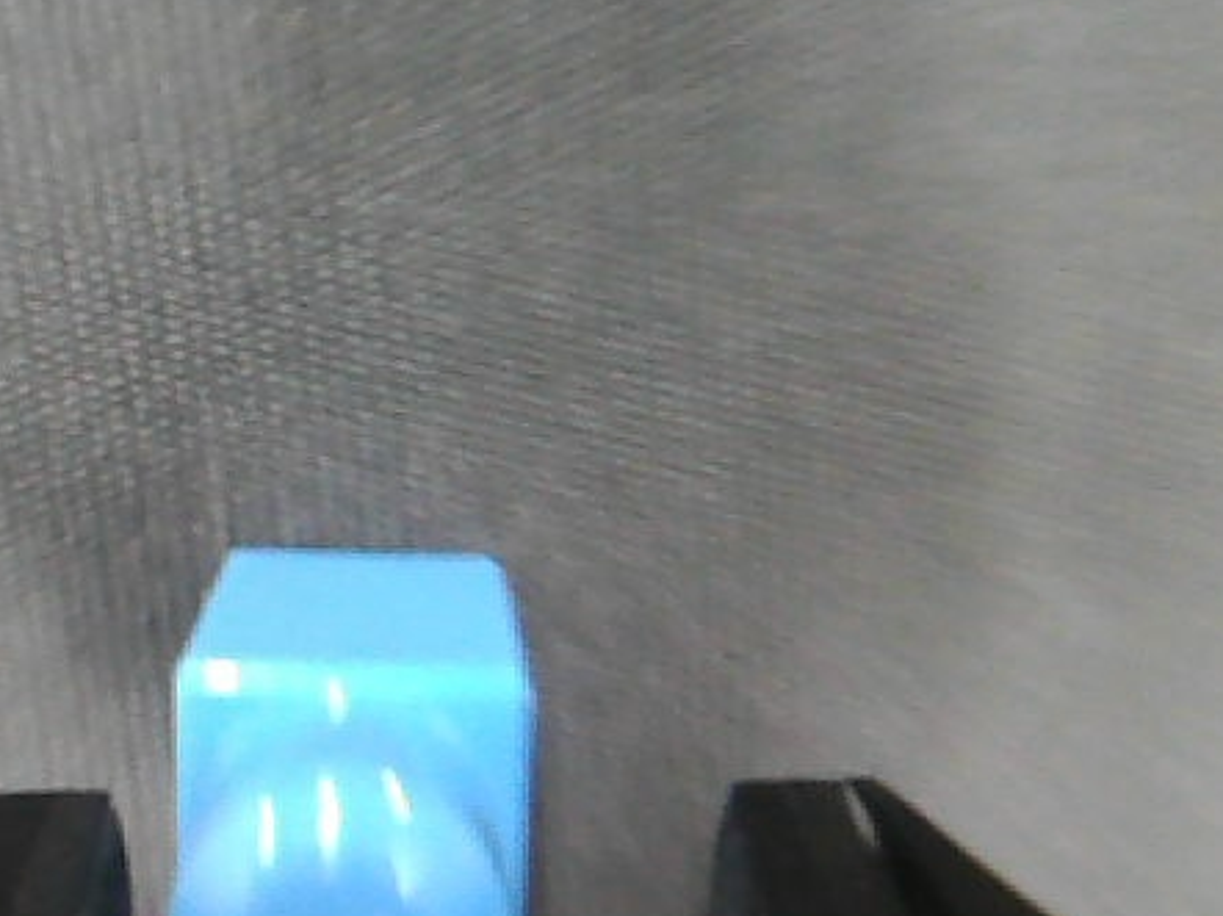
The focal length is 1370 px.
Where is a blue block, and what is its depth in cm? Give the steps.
Location: (355, 812)
Endpoints: (178, 824), (529, 833)
Span in the image = sqrt((529 - 178)^2 + (833 - 824)^2) = 351 px
Physical span: about 3.0 cm
Depth = focal length * physical span / span in the image = 1370 * 3.0 / 351 = 11.7 cm
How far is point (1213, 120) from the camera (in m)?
0.142
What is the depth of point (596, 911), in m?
0.170
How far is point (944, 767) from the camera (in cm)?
16.2
